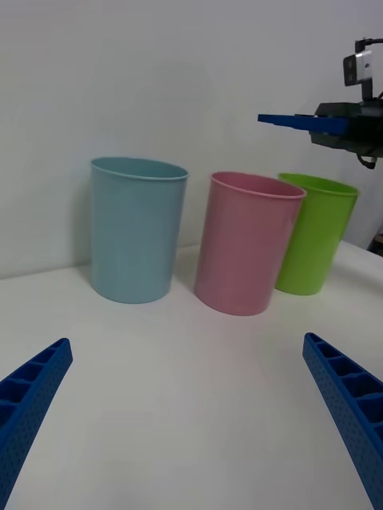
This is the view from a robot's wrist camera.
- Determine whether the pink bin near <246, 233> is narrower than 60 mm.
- no
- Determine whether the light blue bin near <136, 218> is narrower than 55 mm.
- no
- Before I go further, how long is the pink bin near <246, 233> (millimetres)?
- 261 mm
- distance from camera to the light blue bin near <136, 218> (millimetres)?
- 443 mm
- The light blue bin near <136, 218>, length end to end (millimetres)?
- 250 mm
